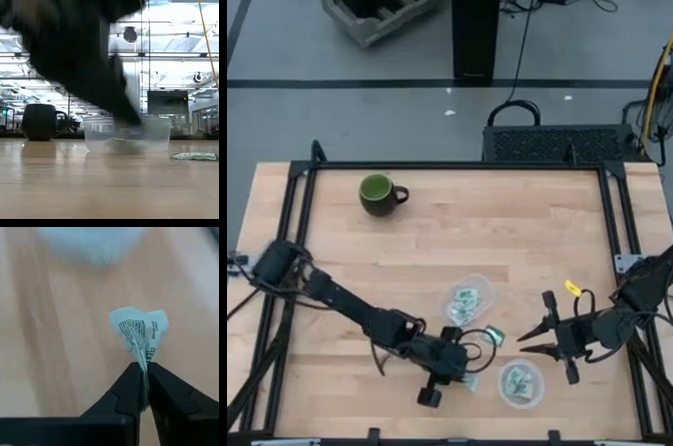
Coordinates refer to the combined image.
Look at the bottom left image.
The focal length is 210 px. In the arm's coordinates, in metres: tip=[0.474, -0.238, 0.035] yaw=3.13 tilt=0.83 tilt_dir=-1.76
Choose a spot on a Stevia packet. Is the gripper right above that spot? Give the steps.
Stevia packet: pixel (140, 330)
Where the gripper would land: (142, 369)
Offset right in the picture ≈ -0.002 m
Offset up in the picture ≈ 0.019 m
Picture right, in the arm's axes = (cos(yaw), sin(yaw)) = (cos(3.13), sin(3.13)) = (-1.000, 0.012)
Picture up, in the arm's axes = (-sin(yaw), cos(yaw)) = (-0.012, -1.000)
Move = offset right × picture right + offset up × picture up = -0.002 × (-1.000, 0.012) + 0.019 × (-0.012, -1.000) = (0.002, -0.019) m
Target = tip + move = (0.474, -0.238) + (0.002, -0.019) = (0.476, -0.257) m
Distance to move = √(0.002² + (-0.019)²) = 0.019 m
Lined up (within 0.02 m)? 0.019 < 0.02, so yes
